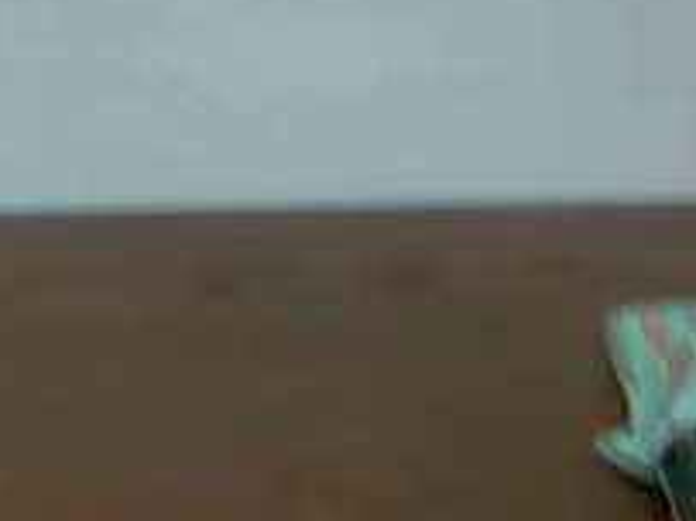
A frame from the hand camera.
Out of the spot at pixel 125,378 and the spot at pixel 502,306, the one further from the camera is the spot at pixel 502,306.
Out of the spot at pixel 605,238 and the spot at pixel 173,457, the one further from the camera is the spot at pixel 605,238.
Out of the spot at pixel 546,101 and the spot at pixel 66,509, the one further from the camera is the spot at pixel 546,101.
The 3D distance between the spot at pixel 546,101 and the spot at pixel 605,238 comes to 3.0 inches.
